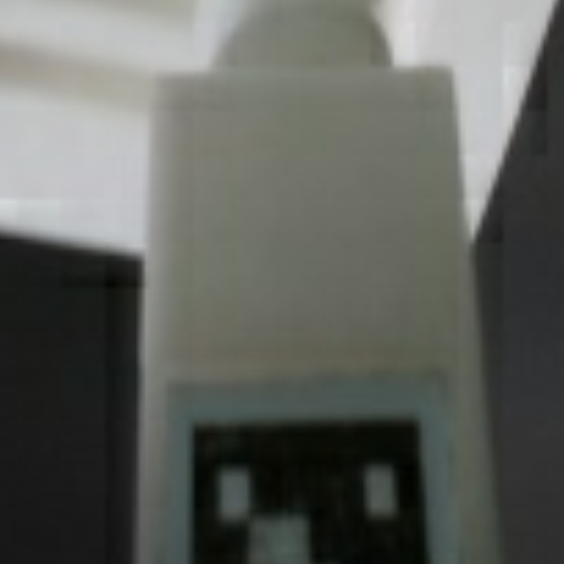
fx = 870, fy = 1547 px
Input: Tell me which of the spot at pixel 85,561 and the spot at pixel 550,185 sits nearer to the lens.
Output: spot at pixel 550,185
Input: Looking at this photo, what's the depth of the spot at pixel 2,428 (cm)?
Output: 22.8
Input: Is the spot at pixel 494,323 more than 10 cm from where the picture was taken? Yes or no?
Output: Yes.
Input: Compare the spot at pixel 533,517 with the spot at pixel 63,340: which one is closer to the camera?
Output: spot at pixel 63,340
Input: For this image, determine the depth of the spot at pixel 13,434. (in cm)
Output: 22.9
Input: How far is the spot at pixel 13,434 to the spot at pixel 494,323 (cm)?
Output: 12.7
